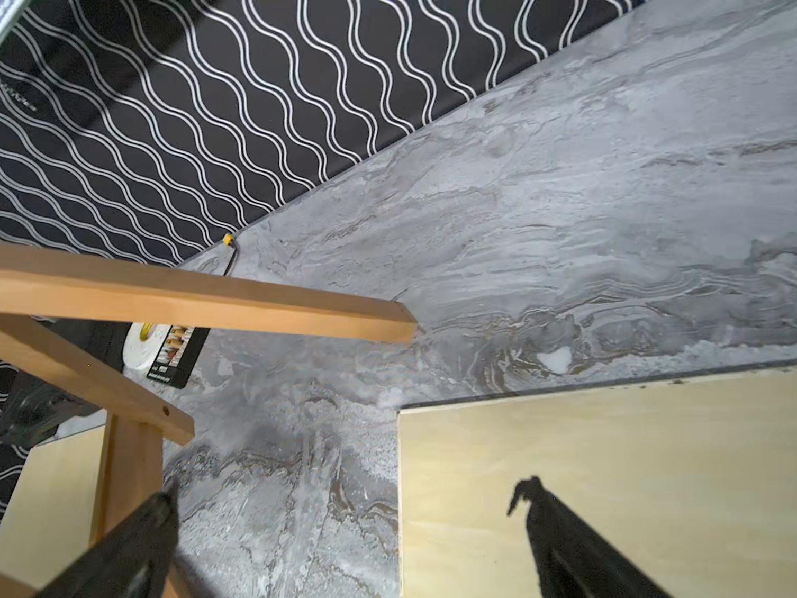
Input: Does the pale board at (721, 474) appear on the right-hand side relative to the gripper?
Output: yes
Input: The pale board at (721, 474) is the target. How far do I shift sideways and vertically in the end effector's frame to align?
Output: Go 19.4 centimeters to the right and 6.9 centimeters down.
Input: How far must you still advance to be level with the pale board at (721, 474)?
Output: Around 7.2 centimeters to go.
